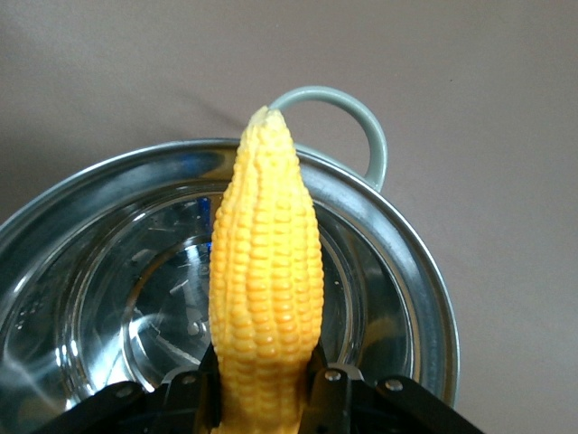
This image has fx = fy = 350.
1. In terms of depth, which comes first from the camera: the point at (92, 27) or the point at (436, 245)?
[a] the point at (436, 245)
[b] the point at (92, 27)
[b]
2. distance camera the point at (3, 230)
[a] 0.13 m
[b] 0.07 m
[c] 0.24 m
[a]
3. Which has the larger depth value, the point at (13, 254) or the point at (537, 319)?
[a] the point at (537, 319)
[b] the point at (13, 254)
[a]
